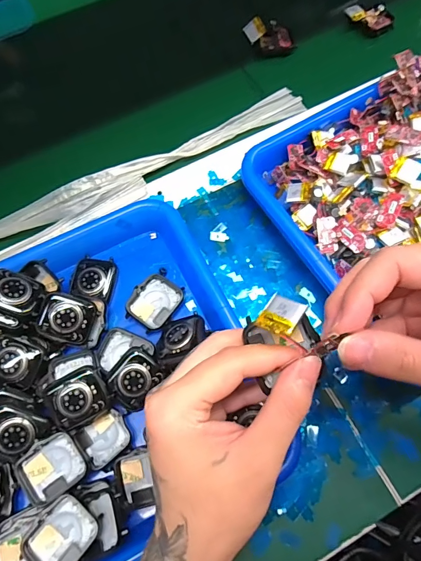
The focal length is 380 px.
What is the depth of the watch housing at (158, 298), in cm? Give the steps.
Opposite edges: (168, 279), (137, 320)
True span ≈ 4.5 cm
Span in pixels = √((168 − 137)² + (320 − 279)²) = 51 px
Depth = focal length × true span ÷ span in pixels = 380 × 4.5 ÷ 51 = 33.5 cm
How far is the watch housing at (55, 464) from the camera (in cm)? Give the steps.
Opposite edges: (21, 487), (79, 450)
True span ≈ 4.8 cm
Span in pixels = √((79 − 21)² + (487 − 450)²) = 69 px
Depth = focal length × true span ÷ span in pixels = 380 × 4.8 ÷ 69 = 26.4 cm
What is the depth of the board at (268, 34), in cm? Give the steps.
Opposite edges: (252, 18), (289, 54)
True span ≈ 6.0 cm
Span in pixels = √((289 − 252)² + (54 − 18)²) = 52 px
Depth = focal length × true span ÷ span in pixels = 380 × 6.0 ÷ 52 = 43.8 cm
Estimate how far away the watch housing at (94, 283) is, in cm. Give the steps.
Opposite edges: (98, 259), (87, 298)
True span ≈ 3.5 cm
Span in pixels = √((98 − 87)² + (298 − 259)²) = 41 px
Depth = focal length × true span ÷ span in pixels = 380 × 3.5 ÷ 41 = 32.4 cm
